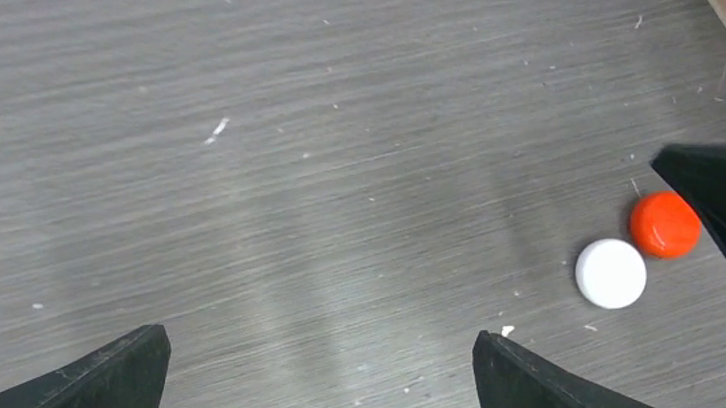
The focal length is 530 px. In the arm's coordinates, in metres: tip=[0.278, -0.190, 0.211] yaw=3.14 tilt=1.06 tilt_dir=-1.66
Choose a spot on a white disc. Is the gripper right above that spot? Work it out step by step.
White disc: at (611, 266)
Going straight down, the gripper lands at: (274, 353)
Error right in the image: about 0.231 m
Error up in the image: about 0.062 m
Image right, in the arm's axes = (cos(yaw), sin(yaw)) = (cos(3.14), sin(3.14)) = (-1.000, 0.002)
Image up, in the arm's axes = (-sin(yaw), cos(yaw)) = (-0.002, -1.000)
Move = error right * image right + error up * image up = 0.231 * (-1.000, 0.002) + 0.062 * (-0.002, -1.000) = (-0.231, -0.062) m
Goal = tip + move = (0.278, -0.190) + (-0.231, -0.062) = (0.047, -0.252) m
Length of the move = sqrt((-0.231)^2 + (-0.062)^2) = 0.239 m
Lined up (within 0.02 m)? 0.239 >= 0.02, so no
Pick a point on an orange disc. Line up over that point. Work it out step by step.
Orange disc: at (664, 223)
Going straight down, the gripper lands at: (274, 353)
Error right in the image: about 0.273 m
Error up in the image: about 0.094 m
Image right, in the arm's axes = (cos(yaw), sin(yaw)) = (cos(3.14), sin(3.14)) = (-1.000, 0.002)
Image up, in the arm's axes = (-sin(yaw), cos(yaw)) = (-0.002, -1.000)
Move = error right * image right + error up * image up = 0.273 * (-1.000, 0.002) + 0.094 * (-0.002, -1.000) = (-0.273, -0.093) m
Goal = tip + move = (0.278, -0.190) + (-0.273, -0.093) = (0.005, -0.283) m
Length of the move = sqrt((-0.273)^2 + (-0.093)^2) = 0.288 m
Lined up before moving (within 0.02 m)? 0.288 >= 0.02, so no
